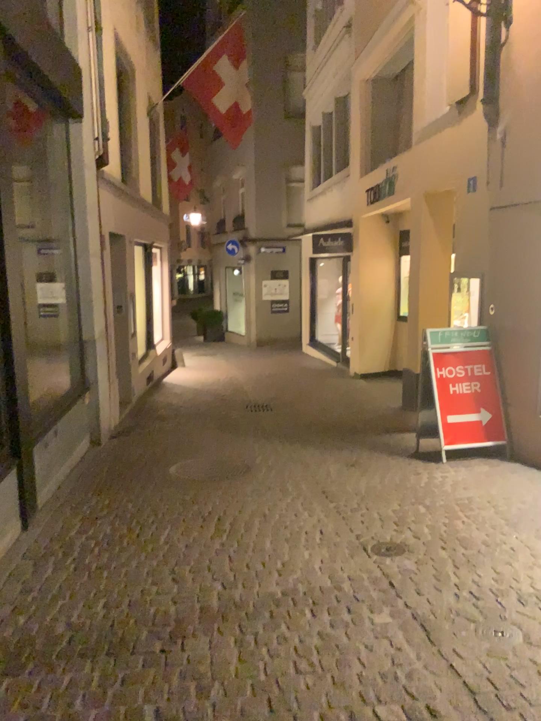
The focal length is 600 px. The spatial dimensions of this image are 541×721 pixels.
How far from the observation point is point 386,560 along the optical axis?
3410 millimetres

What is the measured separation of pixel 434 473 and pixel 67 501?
287 cm

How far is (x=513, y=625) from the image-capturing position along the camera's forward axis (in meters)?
2.73

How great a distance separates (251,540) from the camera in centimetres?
372

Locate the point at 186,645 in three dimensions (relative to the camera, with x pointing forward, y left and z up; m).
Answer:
(2.59, 0.36, -1.26)

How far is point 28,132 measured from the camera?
3.99m

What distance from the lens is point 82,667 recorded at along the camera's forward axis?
241 centimetres

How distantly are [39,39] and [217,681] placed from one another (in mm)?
4201

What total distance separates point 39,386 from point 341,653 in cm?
315

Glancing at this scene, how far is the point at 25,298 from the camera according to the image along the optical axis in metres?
3.89

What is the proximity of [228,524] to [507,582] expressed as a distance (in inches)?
68.8

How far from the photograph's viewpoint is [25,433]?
3775 millimetres

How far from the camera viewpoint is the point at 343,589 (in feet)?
10.2

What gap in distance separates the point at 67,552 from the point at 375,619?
72.3 inches

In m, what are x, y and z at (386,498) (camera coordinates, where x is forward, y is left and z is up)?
(4.43, -0.86, -1.07)

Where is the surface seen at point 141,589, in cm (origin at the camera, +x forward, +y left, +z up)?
(309, 66, -121)

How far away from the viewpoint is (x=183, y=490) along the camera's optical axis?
15.4 ft
